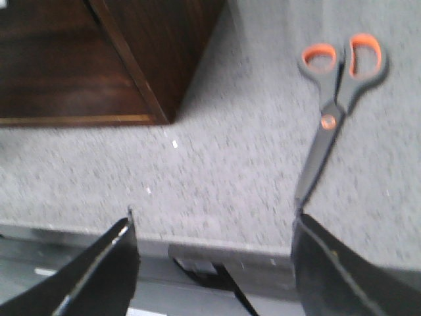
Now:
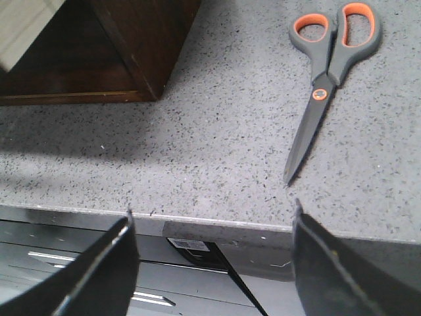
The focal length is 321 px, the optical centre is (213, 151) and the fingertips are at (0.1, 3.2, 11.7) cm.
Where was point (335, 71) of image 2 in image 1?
[343, 99]
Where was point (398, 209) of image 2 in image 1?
[408, 235]
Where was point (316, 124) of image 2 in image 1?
[325, 150]
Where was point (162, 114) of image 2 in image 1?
[173, 138]
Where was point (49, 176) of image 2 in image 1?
[62, 197]
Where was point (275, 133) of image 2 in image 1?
[284, 159]
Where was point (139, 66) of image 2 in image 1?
[152, 91]
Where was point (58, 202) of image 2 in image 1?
[70, 222]
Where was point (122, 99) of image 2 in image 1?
[134, 123]
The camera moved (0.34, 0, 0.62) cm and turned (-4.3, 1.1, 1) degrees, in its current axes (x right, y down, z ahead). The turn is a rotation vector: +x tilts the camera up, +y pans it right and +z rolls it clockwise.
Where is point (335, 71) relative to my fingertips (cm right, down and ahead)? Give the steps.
In image 1: (343, 99)
Lens distortion: small
Corrected for the turn = (343, 99) rotated by (4.3, -1.1, -1) degrees = (337, 72)
Parallax in x = 337 − 335 = 2 px, too small to triangulate
Depth ≈ 26.0 cm
Right of the camera = (x − centre x) × depth / focal length = (335 − 213) × 26.0 / 321 = 9.9 cm
Down from the camera = (y − centre y) × depth / focal length = (71 − 151) × 26.0 / 321 = -6.5 cm
From the fingertips = (right, down, depth) − fingertips = (9.9, -6.5, 26.0) − (0.1, 3.2, 11.7) = (9.8, -9.7, 14.3) cm
Would the fingertips close on that exact spot? no
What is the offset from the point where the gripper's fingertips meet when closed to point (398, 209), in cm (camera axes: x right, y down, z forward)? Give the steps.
In image 1: (408, 235)
Lens distortion: small
Corrected for the turn = (408, 235) rotated by (4.3, -1.1, -1) degrees = (398, 206)
Parallax in y = 206 − 209 = -3 px, too small to triangulate
Depth ≈ 19.5 cm
Right of the camera = (x − centre x) × depth / focal length = (398 − 213) × 19.5 / 321 = 11.2 cm
Down from the camera = (y − centre y) × depth / focal length = (209 − 151) × 19.5 / 321 = 3.5 cm
From the fingertips = (right, down, depth) − fingertips = (11.2, 3.5, 19.5) − (0.1, 3.2, 11.7) = (11.1, 0.3, 7.8) cm
Would the fingertips close on that exact spot? no
